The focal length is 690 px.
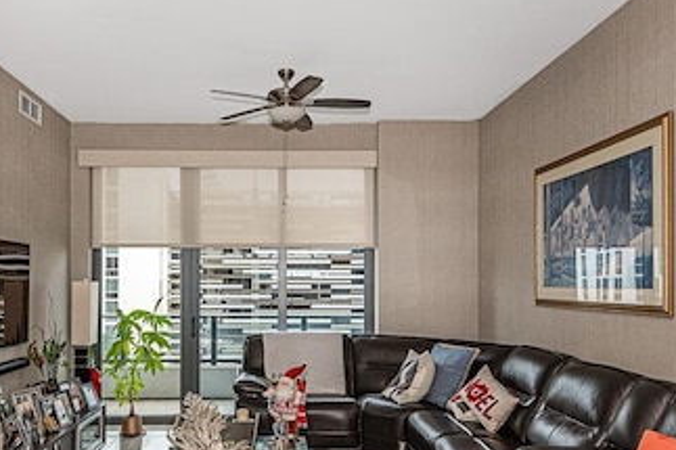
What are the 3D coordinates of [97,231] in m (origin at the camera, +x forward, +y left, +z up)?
(6.64, 2.37, -0.07)

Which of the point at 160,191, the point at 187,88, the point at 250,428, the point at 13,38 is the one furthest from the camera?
the point at 160,191

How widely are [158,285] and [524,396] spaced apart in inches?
147

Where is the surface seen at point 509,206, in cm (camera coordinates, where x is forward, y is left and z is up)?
(601, -143, 14)

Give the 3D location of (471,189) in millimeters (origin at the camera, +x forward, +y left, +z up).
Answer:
(6868, -1271, 325)

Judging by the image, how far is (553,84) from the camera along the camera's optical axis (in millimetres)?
5170

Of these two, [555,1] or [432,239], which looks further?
[432,239]

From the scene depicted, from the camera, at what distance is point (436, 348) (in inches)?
235

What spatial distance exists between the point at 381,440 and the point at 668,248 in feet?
8.94

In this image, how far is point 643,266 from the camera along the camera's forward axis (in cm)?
388

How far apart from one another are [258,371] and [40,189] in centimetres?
249

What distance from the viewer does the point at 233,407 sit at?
21.6 ft

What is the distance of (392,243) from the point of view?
22.2ft

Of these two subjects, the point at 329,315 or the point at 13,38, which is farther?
the point at 329,315

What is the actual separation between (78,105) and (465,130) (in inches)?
143

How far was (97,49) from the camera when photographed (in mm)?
4631

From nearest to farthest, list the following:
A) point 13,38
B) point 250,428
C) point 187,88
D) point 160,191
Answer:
point 250,428 < point 13,38 < point 187,88 < point 160,191

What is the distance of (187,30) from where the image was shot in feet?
14.2

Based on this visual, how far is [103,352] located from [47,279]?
1.17 metres

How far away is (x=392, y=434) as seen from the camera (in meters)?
5.38

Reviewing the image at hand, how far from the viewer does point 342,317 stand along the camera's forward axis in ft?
22.9

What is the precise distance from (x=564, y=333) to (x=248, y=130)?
3498 millimetres

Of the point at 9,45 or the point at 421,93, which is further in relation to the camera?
the point at 421,93
